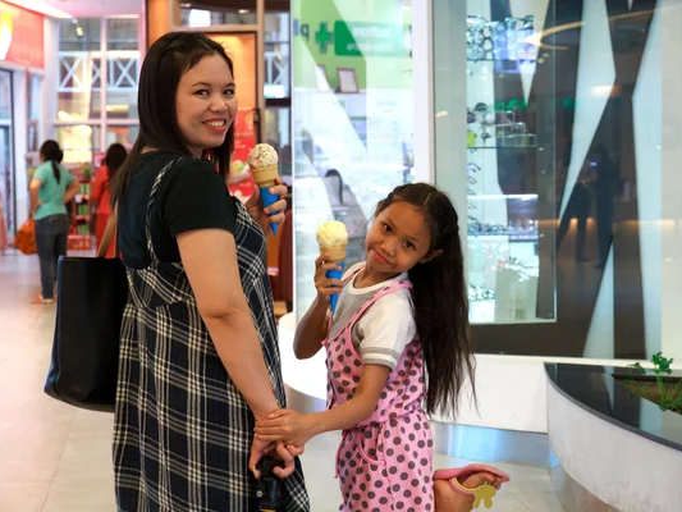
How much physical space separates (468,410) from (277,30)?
925 centimetres

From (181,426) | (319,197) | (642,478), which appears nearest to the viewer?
(181,426)

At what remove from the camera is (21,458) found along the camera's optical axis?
4.83 meters

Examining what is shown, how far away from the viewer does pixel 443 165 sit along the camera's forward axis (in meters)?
5.01

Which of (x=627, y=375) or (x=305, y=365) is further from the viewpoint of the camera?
(x=305, y=365)

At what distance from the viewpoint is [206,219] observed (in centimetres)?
173

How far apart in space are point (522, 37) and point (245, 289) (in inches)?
140

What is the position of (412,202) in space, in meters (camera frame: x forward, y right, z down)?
(2.15, 0.15, -0.11)

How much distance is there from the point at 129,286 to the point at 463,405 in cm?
308

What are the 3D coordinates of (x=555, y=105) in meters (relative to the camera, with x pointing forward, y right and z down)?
(5.05, 1.07, -0.75)

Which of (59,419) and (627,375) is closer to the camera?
(627,375)

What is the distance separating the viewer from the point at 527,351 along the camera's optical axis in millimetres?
5098

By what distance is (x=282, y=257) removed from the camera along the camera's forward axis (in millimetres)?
9836

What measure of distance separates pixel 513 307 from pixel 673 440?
7.56ft

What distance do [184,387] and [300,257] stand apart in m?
4.22

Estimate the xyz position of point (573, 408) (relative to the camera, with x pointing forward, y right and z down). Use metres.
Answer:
(3.72, 0.85, 0.56)

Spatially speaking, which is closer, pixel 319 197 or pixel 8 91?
pixel 319 197

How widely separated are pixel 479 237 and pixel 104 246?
331 centimetres

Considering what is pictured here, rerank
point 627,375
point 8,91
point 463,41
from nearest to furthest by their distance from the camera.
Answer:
point 627,375
point 463,41
point 8,91

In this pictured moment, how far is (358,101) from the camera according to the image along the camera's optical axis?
5.82m

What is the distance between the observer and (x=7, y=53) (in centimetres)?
1926

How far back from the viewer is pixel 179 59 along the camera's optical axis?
1894 mm

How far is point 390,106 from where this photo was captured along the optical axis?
575 cm
